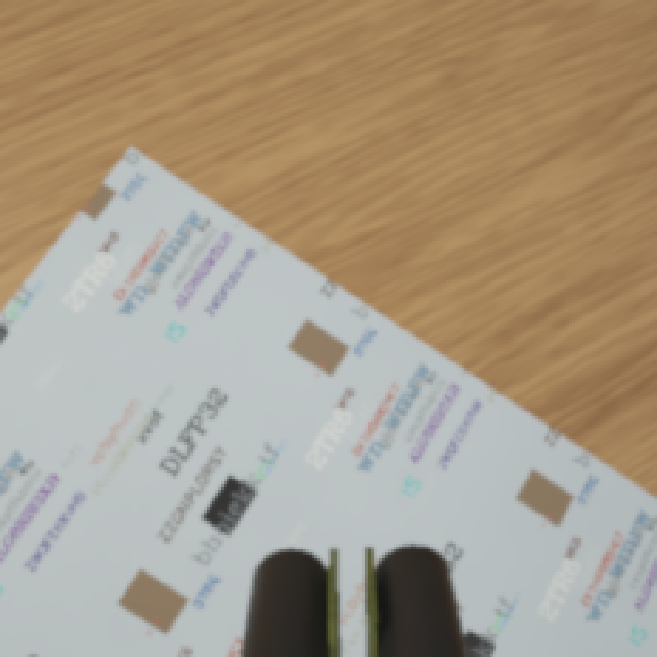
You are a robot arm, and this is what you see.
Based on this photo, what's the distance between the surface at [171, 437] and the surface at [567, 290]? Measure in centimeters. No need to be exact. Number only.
17
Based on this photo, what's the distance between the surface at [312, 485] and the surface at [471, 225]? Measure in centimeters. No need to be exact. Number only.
12
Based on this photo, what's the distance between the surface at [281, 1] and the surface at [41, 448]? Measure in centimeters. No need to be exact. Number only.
20
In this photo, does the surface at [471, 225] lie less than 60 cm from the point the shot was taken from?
Yes
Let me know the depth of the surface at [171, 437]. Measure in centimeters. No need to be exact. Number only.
28
